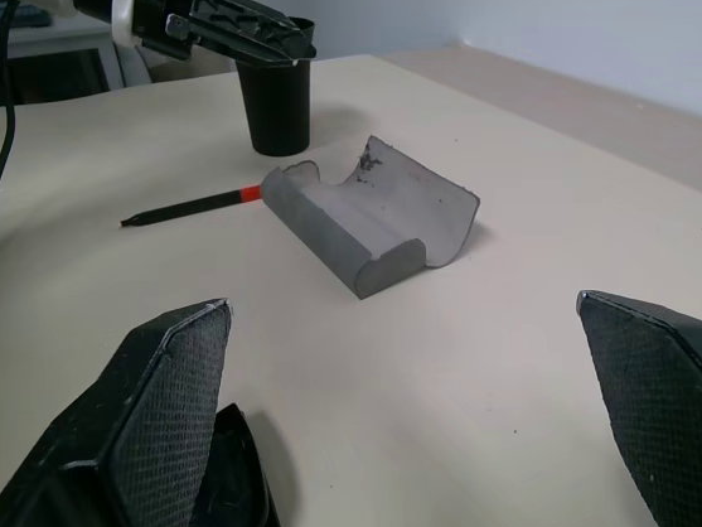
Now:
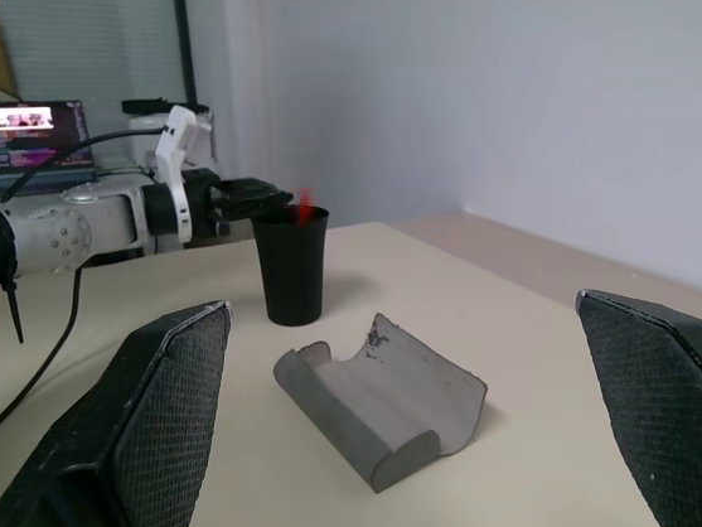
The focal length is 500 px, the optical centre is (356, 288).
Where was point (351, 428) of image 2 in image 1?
[337, 238]
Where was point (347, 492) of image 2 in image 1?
[334, 297]
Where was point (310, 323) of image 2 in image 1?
[298, 153]
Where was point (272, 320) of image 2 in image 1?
[258, 151]
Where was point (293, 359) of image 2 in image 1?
[278, 178]
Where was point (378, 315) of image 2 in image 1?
[372, 138]
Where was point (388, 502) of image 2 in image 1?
[371, 308]
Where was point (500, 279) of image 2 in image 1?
[499, 110]
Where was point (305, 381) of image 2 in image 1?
[291, 197]
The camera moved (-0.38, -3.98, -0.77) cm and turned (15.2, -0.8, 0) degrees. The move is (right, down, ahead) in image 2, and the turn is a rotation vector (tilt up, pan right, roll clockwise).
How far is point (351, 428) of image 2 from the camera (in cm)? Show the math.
Same point in image 1: (337, 238)
Lens distortion: small
Corrected for the turn = (337, 238) rotated by (-15.2, 0.8, 0) degrees = (344, 372)
Shift in y = 372 - 428 = -56 px
Pixels from centre = 372 - 288 = 84 px
Depth = (focal length * move down - pixels from centre * move ahead) / shift = (500 * (-3.98) - 84 * (-0.77)) / (-56) = (-1990 - (-64.68)) / (-56) = -1925.32 / (-56) = 34.4 cm
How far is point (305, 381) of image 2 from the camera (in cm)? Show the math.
Same point in image 1: (291, 197)
Lens distortion: small
Corrected for the turn = (291, 197) rotated by (-15.2, 0.8, 0) degrees = (299, 331)
Shift in y = 331 - 381 = -50 px
Pixels from centre = 331 - 288 = 43 px
Depth = (focal length * move down - pixels from centre * move ahead) / shift = (500 * (-3.98) - 43 * (-0.77)) / (-50) = (-1990 - (-33.11)) / (-50) = -1956.89 / (-50) = 39.1 cm
